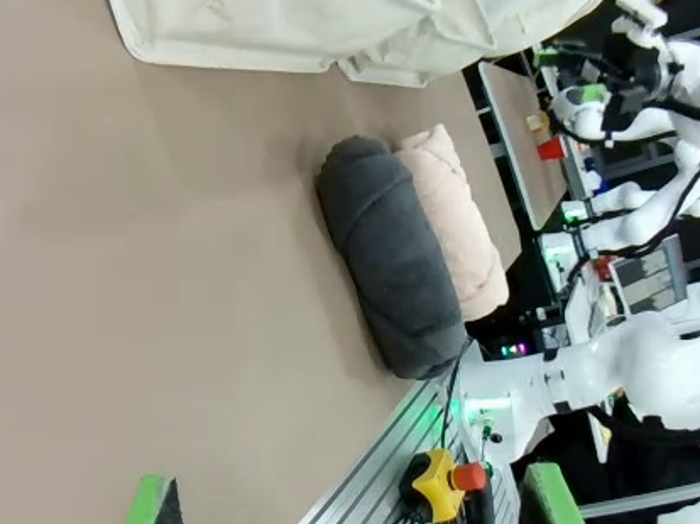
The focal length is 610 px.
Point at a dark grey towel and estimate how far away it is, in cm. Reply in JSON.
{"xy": [379, 229], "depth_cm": 48.5}
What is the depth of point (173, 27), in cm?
34.5
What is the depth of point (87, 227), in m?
0.295
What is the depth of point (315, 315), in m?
0.461
